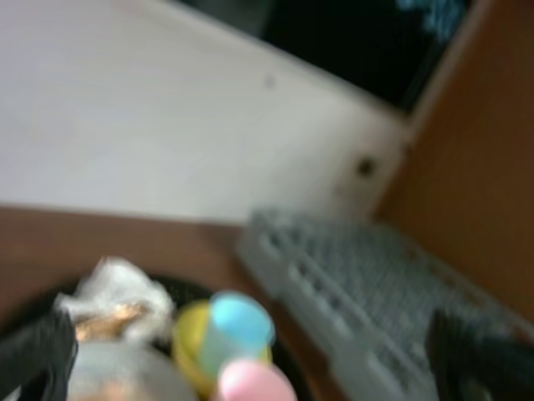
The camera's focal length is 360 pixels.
The white tissue at (117, 284) is the destination. Which way should the blue cup at (241, 341) be pushed: left or right?
(a) left
(b) right
(a) left
If the gripper travels 20cm the way it's pointing, do its fingertips stop short of the point level with the white tissue at (117, 284)?
(a) No
(b) Yes
(b) Yes
Down or up in the image: which way moves the gripper away from the blue cup at (241, 341)?
(a) up
(b) down
(a) up
Is a 50cm forward movement of the gripper going to undershoot the blue cup at (241, 341) with the fingertips?
(a) Yes
(b) No
(b) No
